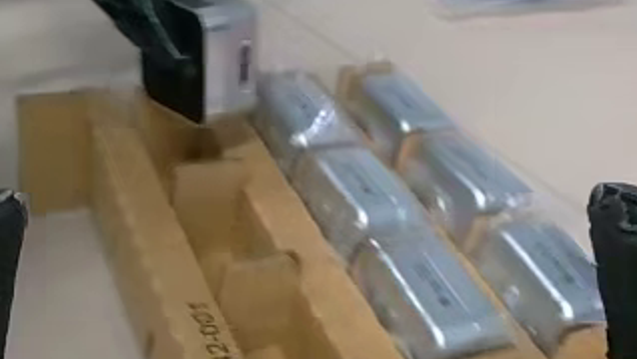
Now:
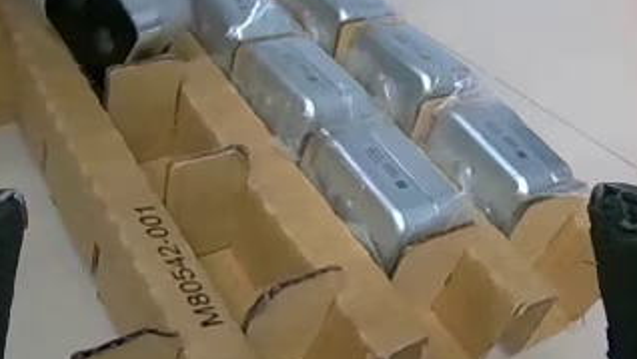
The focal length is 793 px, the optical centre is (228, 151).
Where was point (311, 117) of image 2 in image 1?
[363, 227]
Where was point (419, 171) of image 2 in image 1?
[463, 289]
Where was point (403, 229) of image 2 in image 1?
[442, 346]
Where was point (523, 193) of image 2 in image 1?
[567, 318]
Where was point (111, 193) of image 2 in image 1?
[163, 296]
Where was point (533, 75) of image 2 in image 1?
[577, 179]
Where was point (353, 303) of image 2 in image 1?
out of view
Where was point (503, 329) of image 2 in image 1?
out of view
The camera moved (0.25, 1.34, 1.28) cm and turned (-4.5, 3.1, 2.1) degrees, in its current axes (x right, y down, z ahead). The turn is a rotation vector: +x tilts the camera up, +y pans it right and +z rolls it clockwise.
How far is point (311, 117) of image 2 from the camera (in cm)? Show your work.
Same point in image 1: (363, 227)
Lens distortion: small
Without the rotation = (363, 227) rotated by (4.5, -3.1, -2.1) degrees = (320, 160)
Parallax in y = 160 - 117 = 43 px
Pixels from centre = 160 - 151 = 9 px
Depth = (focal length × move down - pixels from centre × move ahead) / parallax = (793 × 1.34 - 9 × 1.28) / 43 = (1062.62 - 11.52) / 43 = 1051.1 / 43 = 24.4 cm
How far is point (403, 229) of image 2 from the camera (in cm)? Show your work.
Same point in image 1: (442, 346)
Lens distortion: small
Without the rotation = (442, 346) rotated by (4.5, -3.1, -2.1) degrees = (399, 272)
Parallax in y = 272 - 229 = 43 px
Pixels from centre = 272 - 151 = 121 px
Depth = (focal length × move down - pixels from centre × move ahead) / parallax = (793 × 1.34 - 121 × 1.28) / 43 = (1062.62 - 154.88) / 43 = 907.74 / 43 = 21.1 cm
